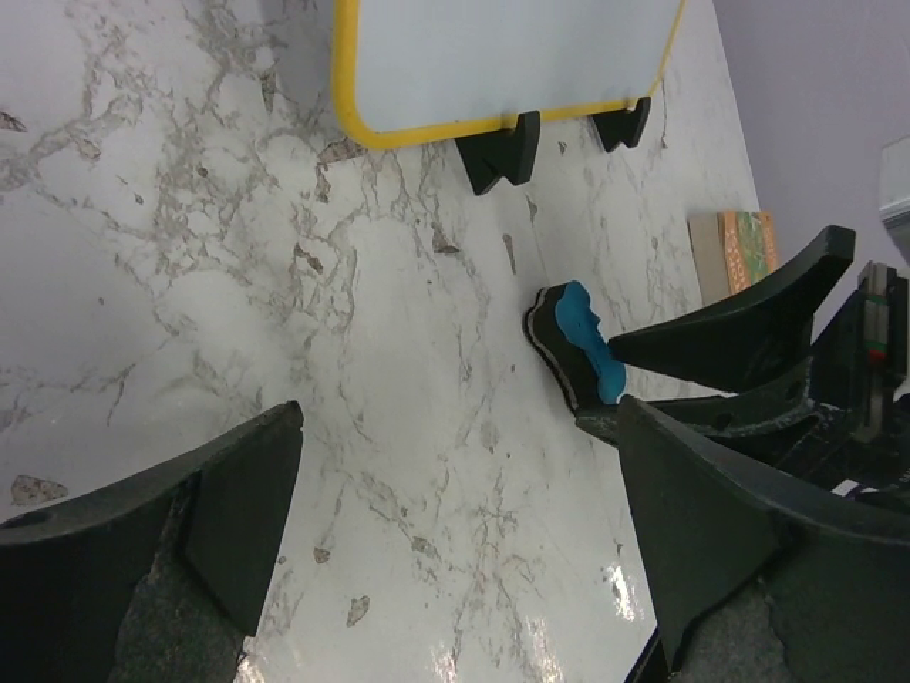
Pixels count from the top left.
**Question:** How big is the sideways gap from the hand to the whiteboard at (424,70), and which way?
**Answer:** 1 cm left

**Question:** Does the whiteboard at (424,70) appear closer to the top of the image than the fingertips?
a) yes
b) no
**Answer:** a

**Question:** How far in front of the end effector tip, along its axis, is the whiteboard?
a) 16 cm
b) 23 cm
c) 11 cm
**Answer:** c

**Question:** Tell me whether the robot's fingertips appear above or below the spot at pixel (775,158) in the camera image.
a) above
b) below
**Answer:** b

